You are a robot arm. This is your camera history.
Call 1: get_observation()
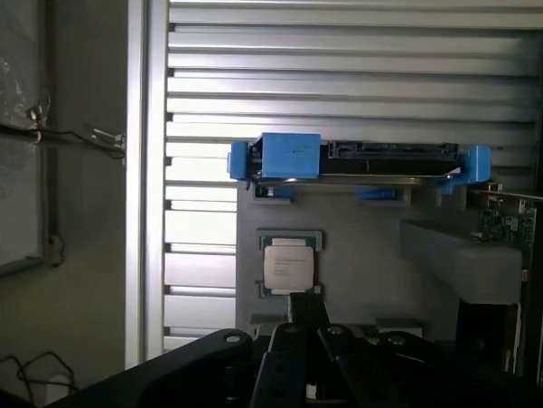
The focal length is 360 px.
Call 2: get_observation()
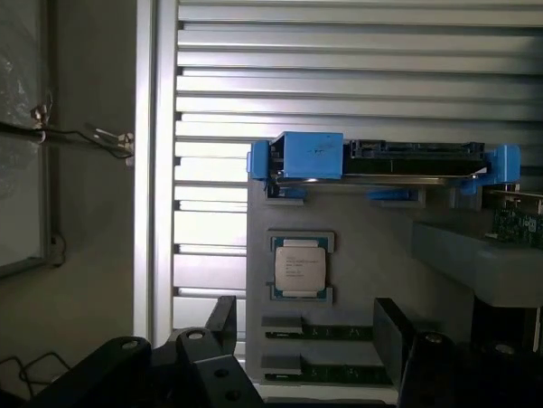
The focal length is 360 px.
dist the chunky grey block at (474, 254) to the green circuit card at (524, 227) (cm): 8.8
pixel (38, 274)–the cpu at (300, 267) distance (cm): 120.8
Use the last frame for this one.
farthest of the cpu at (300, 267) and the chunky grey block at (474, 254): cpu
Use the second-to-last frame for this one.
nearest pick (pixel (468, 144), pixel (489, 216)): pixel (489, 216)
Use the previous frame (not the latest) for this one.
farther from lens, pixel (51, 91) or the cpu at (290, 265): pixel (51, 91)
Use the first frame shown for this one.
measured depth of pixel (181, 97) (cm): 32.3
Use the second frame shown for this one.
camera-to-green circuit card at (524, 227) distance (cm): 24.6
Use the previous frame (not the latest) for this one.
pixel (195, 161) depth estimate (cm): 32.4
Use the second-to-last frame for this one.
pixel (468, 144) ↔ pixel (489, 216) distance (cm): 7.5
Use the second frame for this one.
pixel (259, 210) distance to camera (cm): 31.1
